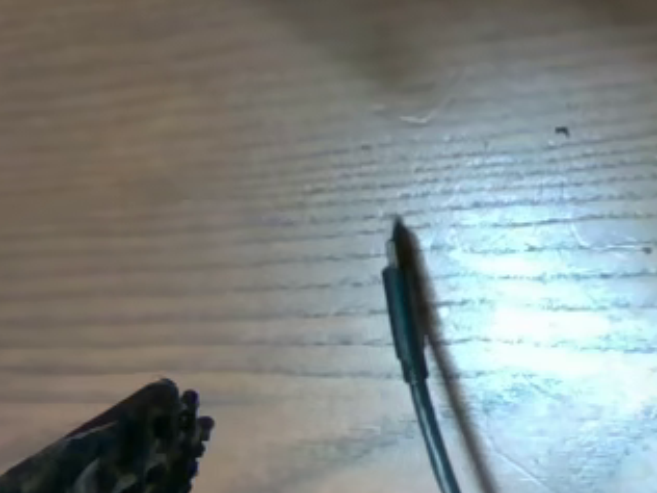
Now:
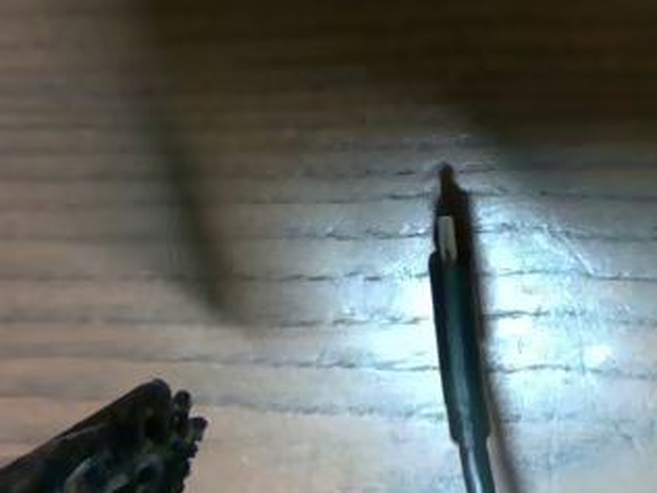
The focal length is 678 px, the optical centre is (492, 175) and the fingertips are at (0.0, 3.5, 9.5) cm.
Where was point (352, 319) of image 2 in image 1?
[346, 311]
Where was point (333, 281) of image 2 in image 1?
[332, 287]
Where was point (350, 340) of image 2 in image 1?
[347, 325]
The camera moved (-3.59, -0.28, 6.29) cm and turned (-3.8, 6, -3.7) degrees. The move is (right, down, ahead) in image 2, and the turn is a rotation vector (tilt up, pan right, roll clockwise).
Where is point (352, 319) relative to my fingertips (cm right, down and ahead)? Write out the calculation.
Same point in image 1: (346, 311)
Lens distortion: small
With the camera's turn undone = (346, 311) rotated by (3.8, -6, 3.7) degrees = (264, 256)
Shift in x = 264 - 352 = -88 px
Pixels from centre = 264 - 492 = -228 px
Depth = (focal length × move right - pixels from centre × move ahead) / shift = (678 × (-3.59) - (-228) × 6.29) / (-88) = (-2434.02 - (-1434.12)) / (-88) = -999.9 / (-88) = 11.4 cm
Right of the camera = (x - centre x) × depth / focal length = (352 - 492) × 11.4 / 678 = -2.4 cm
Down from the camera = (y - centre y) × depth / focal length = (319 - 175) × 11.4 / 678 = 2.4 cm
From the fingertips = (right, down, depth) - fingertips = (-2.4, 2.4, 11.4) - (0.0, 3.5, 9.5) = (-2.4, -1.1, 1.9) cm
Between the fingers? no
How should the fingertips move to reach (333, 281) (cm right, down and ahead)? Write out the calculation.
Same point in image 1: (332, 287)
Lens distortion: small
With the camera's turn undone = (332, 287) rotated by (3.8, -6, 3.7) degrees = (251, 231)
Shift in x = 251 - 333 = -82 px
Pixels from centre = 251 - 492 = -241 px
Depth = (focal length × move right - pixels from centre × move ahead) / shift = (678 × (-3.59) - (-241) × 6.29) / (-82) = (-2434.02 - (-1515.89)) / (-82) = -918.13 / (-82) = 11.2 cm
Right of the camera = (x - centre x) × depth / focal length = (333 - 492) × 11.2 / 678 = -2.6 cm
Down from the camera = (y - centre y) × depth / focal length = (281 - 175) × 11.2 / 678 = 1.8 cm
From the fingertips = (right, down, depth) - fingertips = (-2.6, 1.8, 11.2) - (0.0, 3.5, 9.5) = (-2.6, -1.7, 1.7) cm
Between the fingers? no
